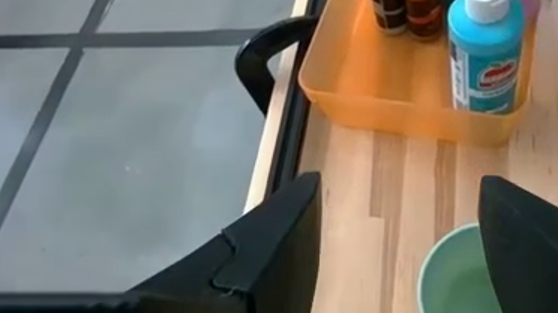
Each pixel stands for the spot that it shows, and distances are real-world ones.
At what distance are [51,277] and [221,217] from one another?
0.53m

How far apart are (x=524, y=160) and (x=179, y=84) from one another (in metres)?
1.48

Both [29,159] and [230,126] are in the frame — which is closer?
[230,126]

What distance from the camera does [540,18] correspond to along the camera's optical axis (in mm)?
435

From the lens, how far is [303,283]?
3.55 inches

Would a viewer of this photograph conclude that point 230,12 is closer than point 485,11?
No

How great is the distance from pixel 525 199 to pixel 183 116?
1.62 metres

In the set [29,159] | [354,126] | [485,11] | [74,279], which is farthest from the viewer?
[29,159]

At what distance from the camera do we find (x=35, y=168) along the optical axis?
5.809ft

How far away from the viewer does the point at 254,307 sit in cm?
6.3

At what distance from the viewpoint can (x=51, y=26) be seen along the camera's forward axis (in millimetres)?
2131

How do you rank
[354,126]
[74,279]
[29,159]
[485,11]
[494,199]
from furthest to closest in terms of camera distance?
[29,159]
[74,279]
[354,126]
[485,11]
[494,199]

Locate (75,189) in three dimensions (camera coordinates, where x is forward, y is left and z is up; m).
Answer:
(1.669, 0.632, -0.100)

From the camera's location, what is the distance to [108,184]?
163.4cm

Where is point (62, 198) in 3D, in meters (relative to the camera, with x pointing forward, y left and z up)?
(1.671, 0.672, -0.128)

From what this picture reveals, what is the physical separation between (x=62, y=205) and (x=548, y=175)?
1.57 meters

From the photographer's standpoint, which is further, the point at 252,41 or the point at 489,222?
the point at 252,41

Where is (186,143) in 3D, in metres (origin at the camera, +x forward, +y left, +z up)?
(1.605, 0.284, 0.046)

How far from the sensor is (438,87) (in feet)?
1.45

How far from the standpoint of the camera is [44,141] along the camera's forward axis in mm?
1818

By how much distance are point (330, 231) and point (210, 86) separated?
1.33 metres

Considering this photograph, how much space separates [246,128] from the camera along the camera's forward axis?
155.5cm

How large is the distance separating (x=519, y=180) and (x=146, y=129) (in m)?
1.46
